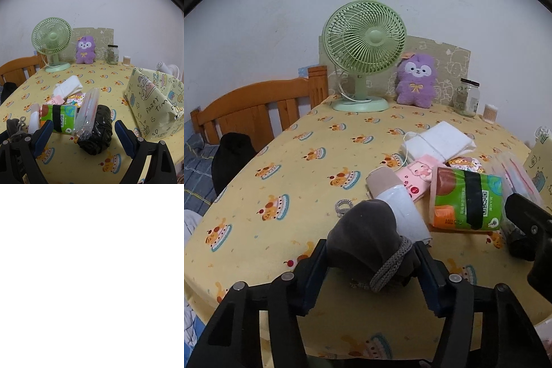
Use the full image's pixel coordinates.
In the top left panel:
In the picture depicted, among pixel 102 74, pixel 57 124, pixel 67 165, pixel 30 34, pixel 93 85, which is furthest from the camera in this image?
pixel 30 34

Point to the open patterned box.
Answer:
(159,104)

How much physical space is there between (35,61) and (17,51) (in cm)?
27.4

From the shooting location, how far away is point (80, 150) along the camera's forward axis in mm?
126

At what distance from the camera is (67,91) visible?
0.730ft

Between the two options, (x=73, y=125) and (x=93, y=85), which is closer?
(x=73, y=125)

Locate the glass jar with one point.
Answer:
(113, 54)

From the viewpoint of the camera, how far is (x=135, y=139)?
7.0 centimetres

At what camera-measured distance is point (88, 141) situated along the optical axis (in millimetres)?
117

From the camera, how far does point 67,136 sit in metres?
0.149

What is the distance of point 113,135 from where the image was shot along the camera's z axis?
153mm

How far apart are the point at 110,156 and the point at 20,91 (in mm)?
413

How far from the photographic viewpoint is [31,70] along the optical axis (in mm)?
660

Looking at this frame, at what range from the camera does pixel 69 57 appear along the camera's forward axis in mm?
660

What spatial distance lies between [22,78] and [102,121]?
946mm

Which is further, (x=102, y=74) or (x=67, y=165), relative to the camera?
(x=102, y=74)

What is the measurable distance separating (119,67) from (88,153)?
0.533 m

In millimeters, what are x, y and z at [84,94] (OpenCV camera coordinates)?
(-20, 7, 227)

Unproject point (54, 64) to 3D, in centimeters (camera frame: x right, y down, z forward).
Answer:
(-24.1, -18.5, 50.9)
